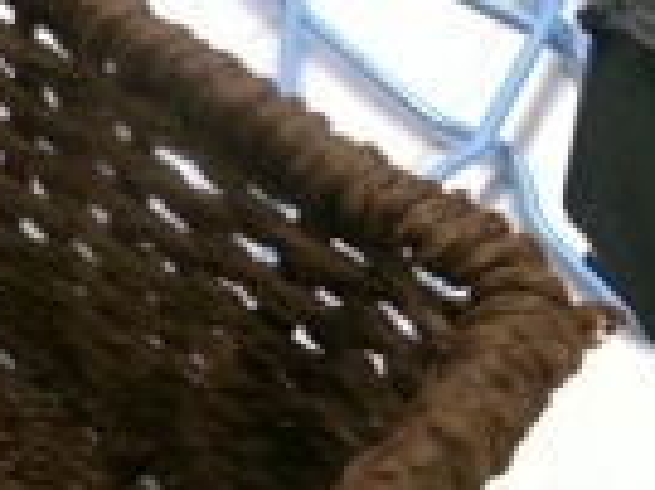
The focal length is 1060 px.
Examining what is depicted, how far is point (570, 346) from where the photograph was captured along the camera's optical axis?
113mm

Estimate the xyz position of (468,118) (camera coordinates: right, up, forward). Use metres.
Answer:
(0.038, 0.035, 0.296)

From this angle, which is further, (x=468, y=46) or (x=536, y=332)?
(x=468, y=46)

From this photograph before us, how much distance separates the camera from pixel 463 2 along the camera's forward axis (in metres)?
0.321

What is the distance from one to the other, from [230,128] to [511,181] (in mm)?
162

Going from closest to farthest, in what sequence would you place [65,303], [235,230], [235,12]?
[235,230], [65,303], [235,12]

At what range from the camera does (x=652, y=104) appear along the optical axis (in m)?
0.105

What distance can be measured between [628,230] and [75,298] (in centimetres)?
10.6

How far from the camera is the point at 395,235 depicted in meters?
0.124

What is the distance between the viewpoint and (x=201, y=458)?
19.7 centimetres

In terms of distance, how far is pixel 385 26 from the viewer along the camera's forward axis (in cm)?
31.2

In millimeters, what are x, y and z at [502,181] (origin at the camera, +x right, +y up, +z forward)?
(45, 17, 283)

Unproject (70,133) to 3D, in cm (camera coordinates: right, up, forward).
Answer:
(-4.0, 1.7, 16.0)

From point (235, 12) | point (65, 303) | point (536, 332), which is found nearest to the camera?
point (536, 332)

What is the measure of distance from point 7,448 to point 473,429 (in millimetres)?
141

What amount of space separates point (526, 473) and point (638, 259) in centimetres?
13.6

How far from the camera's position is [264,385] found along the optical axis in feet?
0.527

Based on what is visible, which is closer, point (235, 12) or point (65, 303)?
point (65, 303)

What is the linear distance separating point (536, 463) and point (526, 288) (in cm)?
13.2

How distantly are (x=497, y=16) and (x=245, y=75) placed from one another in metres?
0.202

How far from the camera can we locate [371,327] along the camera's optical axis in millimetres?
138

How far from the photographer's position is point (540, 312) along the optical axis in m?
0.114

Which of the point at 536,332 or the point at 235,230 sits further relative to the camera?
the point at 235,230
